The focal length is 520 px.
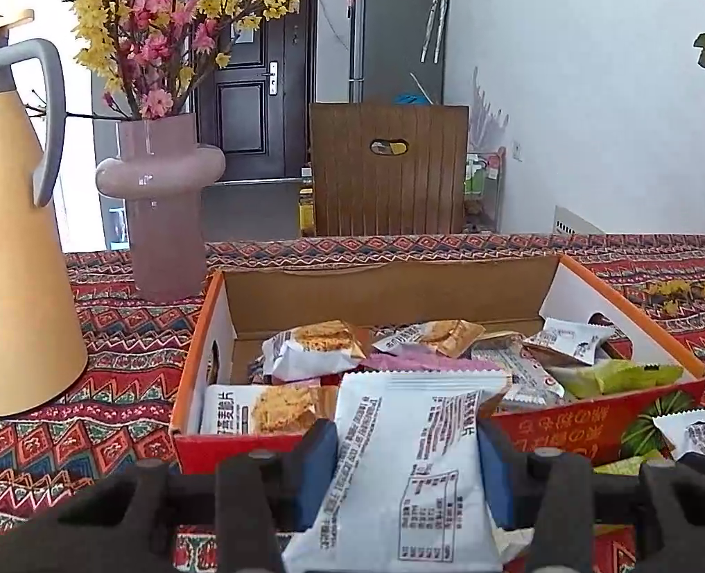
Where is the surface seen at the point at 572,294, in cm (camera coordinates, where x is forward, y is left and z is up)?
(44.3, -20.1, -0.6)

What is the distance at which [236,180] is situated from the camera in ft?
15.43

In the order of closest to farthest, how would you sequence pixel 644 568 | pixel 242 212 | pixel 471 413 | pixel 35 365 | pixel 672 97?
pixel 644 568 → pixel 471 413 → pixel 35 365 → pixel 672 97 → pixel 242 212

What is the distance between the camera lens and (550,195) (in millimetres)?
1679

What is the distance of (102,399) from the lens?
374 mm

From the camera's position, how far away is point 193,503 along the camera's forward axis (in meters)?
0.09

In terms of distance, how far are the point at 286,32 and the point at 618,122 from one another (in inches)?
153.52

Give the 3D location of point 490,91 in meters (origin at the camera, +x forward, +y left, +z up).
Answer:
(2.218, -0.620, 0.905)

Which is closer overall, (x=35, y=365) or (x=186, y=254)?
(x=35, y=365)

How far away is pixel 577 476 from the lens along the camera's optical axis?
85 mm

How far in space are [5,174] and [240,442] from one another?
0.26 m

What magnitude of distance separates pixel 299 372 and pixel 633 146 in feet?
4.01

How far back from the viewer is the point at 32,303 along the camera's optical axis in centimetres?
34.7

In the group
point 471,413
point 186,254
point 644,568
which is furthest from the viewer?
point 186,254

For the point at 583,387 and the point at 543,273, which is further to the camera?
the point at 543,273

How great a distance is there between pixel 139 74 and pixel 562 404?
18.55 inches

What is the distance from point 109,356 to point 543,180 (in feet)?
5.35

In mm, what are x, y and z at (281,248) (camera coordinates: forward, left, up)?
(710, 98, 52)

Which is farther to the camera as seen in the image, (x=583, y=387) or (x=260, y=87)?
(x=260, y=87)

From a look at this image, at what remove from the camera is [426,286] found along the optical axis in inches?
18.35

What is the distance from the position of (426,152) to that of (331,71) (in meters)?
3.53

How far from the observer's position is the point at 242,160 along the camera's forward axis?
4.70 metres

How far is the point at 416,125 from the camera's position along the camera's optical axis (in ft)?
4.04
